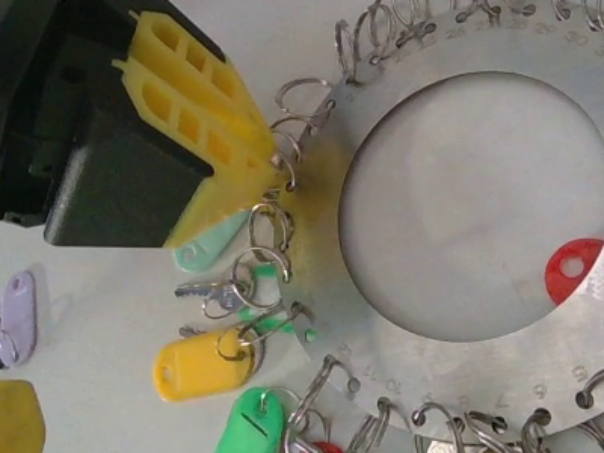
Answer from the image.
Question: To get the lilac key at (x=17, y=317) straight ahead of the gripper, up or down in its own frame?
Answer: Down

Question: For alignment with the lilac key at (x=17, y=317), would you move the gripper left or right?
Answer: Left

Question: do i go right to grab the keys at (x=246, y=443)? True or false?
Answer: False

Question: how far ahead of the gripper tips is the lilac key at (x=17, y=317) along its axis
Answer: 162mm

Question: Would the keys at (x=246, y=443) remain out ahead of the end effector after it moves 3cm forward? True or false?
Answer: True

